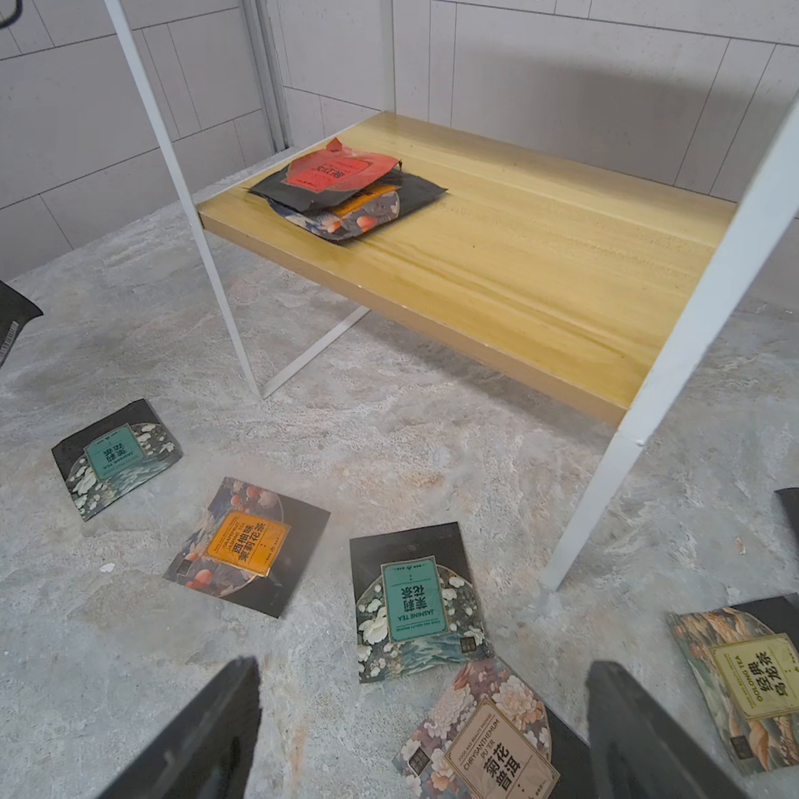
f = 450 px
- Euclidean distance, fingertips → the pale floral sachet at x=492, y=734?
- 19.4 centimeters
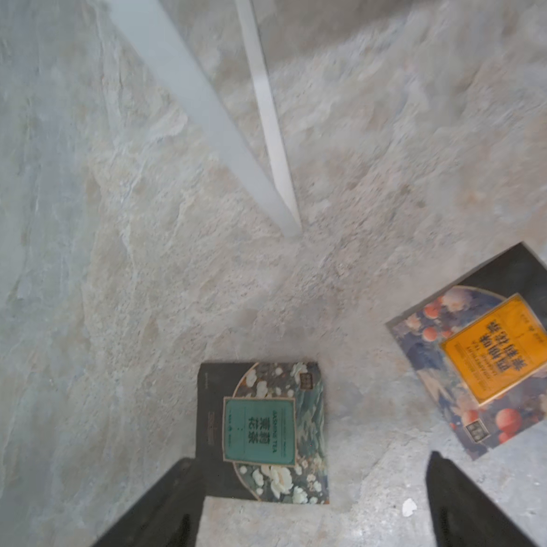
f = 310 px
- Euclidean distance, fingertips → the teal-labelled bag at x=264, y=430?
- 10.8 centimeters
